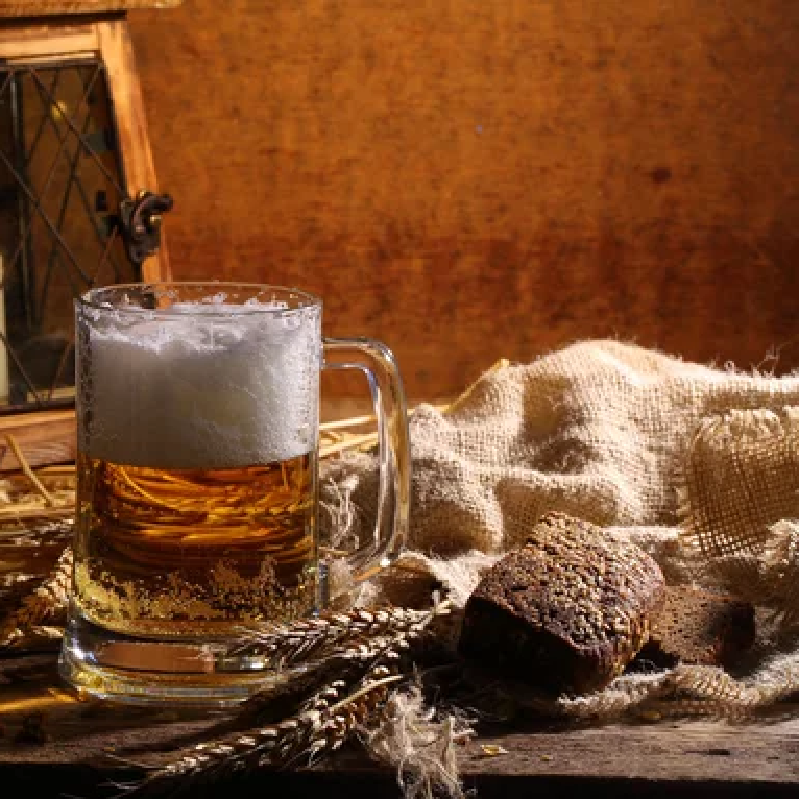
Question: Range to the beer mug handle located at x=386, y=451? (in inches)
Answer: 40.5 inches

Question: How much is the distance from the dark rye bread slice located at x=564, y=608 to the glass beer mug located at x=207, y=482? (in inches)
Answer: 5.6 inches

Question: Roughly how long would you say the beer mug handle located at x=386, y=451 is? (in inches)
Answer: 3.4 inches

